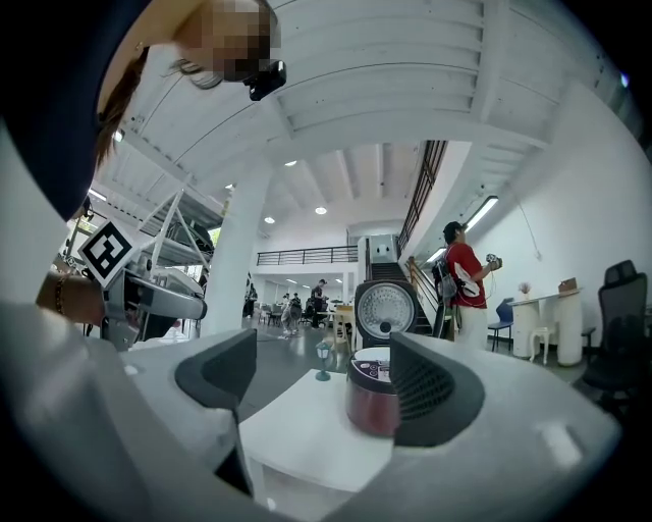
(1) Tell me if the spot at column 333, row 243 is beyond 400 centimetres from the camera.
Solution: yes
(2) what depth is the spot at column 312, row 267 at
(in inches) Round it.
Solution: 256 inches
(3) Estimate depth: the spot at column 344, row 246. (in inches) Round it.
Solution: 257 inches
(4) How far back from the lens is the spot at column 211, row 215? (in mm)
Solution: 1268 millimetres
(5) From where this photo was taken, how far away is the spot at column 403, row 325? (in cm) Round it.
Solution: 55 centimetres
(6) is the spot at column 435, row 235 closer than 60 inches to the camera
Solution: no
